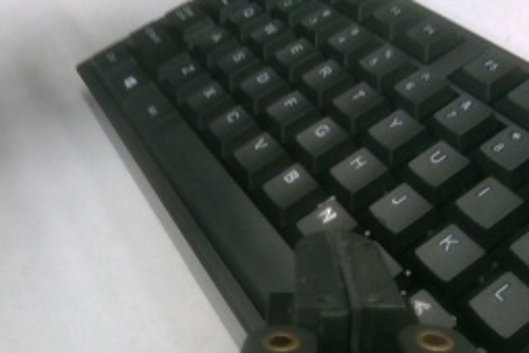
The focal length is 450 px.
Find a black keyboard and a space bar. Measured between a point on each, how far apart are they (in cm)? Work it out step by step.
Black keyboard: at (316, 111), depth ≈ 15.5 cm
Space bar: at (254, 252), depth ≈ 13.1 cm
Difference across the image ≈ 5.1 cm
Depth difference = 15.5 - 13.1 = 2.4 cm
Total distance = sqrt(difference across the image^2 + depth difference^2) = sqrt(5.1^2 + 2.4^2) = 5.6 cm
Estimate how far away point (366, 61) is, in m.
0.16
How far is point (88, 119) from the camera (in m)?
0.21
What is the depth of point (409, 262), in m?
0.12
